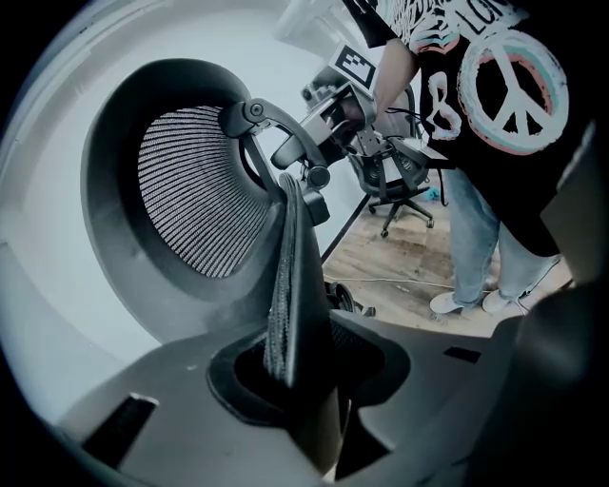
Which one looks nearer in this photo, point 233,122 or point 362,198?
point 233,122

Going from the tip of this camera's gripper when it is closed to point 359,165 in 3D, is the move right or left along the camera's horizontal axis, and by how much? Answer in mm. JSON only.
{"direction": "right", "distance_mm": 362}

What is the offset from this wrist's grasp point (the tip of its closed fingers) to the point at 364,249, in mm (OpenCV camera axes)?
(515, 10, 1067)

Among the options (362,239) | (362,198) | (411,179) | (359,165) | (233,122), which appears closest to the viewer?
(233,122)

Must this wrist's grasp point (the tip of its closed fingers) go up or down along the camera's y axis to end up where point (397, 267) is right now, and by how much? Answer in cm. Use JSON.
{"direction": "down", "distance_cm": 12.8}

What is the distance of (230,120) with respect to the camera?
0.418 feet

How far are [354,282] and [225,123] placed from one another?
113.4cm

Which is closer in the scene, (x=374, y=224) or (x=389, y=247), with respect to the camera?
(x=389, y=247)

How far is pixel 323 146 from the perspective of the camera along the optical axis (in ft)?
0.688

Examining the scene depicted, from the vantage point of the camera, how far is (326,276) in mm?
1245

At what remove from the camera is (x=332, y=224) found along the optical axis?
1.339 meters

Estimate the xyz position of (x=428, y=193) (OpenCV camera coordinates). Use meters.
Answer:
(1.114, -0.437, 1.010)

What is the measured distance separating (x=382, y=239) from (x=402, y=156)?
2.182ft

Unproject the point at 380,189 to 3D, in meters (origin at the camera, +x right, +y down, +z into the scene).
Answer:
(0.503, -0.348, 0.854)

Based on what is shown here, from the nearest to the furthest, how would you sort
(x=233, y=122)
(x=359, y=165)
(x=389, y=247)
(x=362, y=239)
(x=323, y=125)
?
(x=233, y=122) < (x=323, y=125) < (x=359, y=165) < (x=389, y=247) < (x=362, y=239)

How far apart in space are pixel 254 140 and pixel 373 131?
0.175 m

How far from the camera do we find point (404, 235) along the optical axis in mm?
1010

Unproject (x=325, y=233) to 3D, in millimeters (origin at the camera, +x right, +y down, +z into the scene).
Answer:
(203, -82, 1319)

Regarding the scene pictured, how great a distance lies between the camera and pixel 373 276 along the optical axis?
0.984 m

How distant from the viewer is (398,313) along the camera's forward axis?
730mm

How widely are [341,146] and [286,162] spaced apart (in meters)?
0.104

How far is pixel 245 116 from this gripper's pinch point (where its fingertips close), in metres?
0.216

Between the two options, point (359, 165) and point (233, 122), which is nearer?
point (233, 122)

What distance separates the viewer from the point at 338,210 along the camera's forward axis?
52.85 inches

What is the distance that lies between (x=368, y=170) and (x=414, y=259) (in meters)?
0.690

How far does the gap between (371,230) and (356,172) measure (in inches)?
21.11

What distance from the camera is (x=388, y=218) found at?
3.557ft
